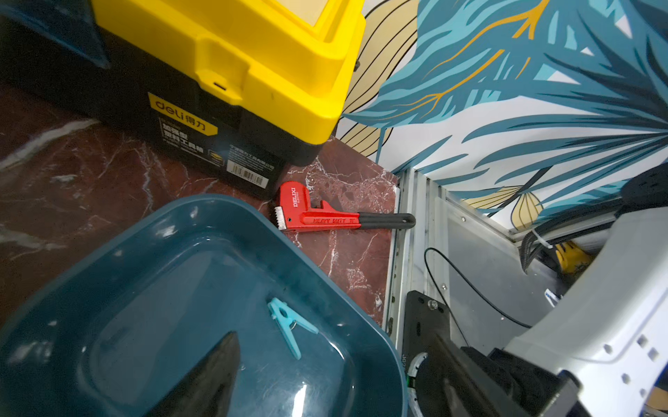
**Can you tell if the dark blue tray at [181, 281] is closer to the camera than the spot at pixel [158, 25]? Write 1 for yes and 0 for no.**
0

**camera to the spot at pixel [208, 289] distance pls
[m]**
Around 0.21 metres.

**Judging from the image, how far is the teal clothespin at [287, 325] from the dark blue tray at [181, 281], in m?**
Around 0.10 metres.

